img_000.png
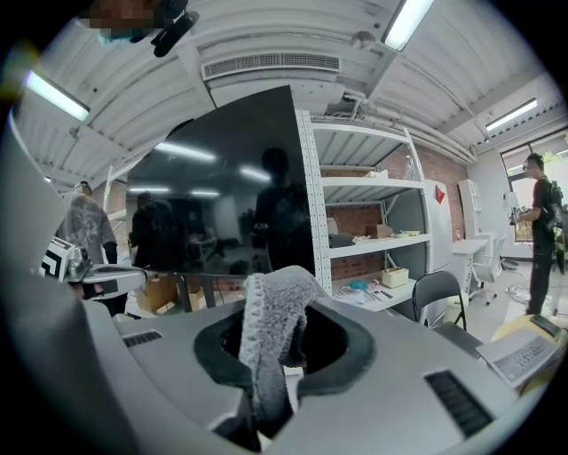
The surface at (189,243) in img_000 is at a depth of 48 centimetres.
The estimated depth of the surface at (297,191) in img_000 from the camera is 41 centimetres.
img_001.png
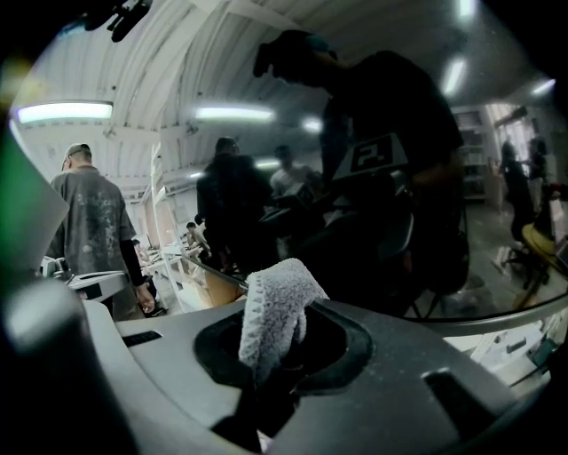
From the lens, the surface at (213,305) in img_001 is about 72 centimetres away.
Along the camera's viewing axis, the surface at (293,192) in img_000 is 41 centimetres out.
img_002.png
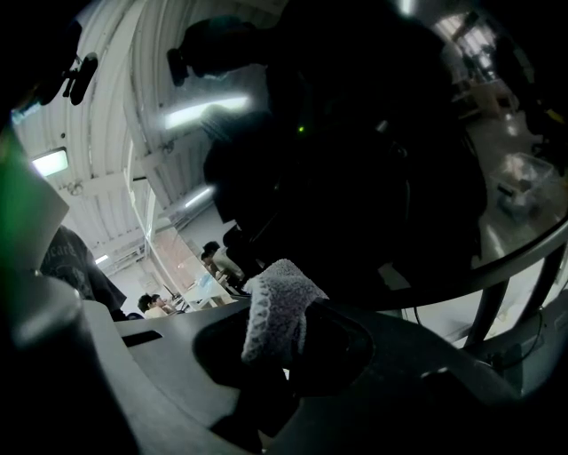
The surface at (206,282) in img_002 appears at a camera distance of 42 centimetres.
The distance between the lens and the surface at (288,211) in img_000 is 41 centimetres.
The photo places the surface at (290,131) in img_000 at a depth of 40 centimetres.
